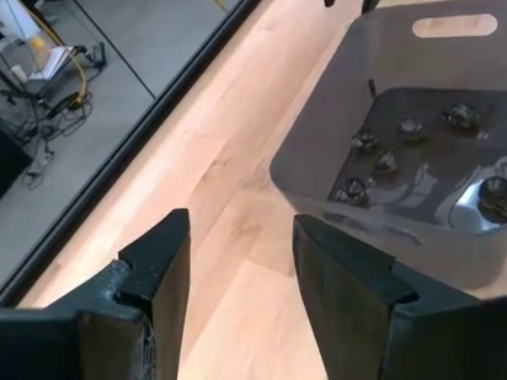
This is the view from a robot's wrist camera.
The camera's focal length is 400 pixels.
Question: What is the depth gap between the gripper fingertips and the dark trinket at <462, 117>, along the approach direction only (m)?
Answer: 0.205 m

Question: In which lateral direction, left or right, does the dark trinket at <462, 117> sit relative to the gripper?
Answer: right

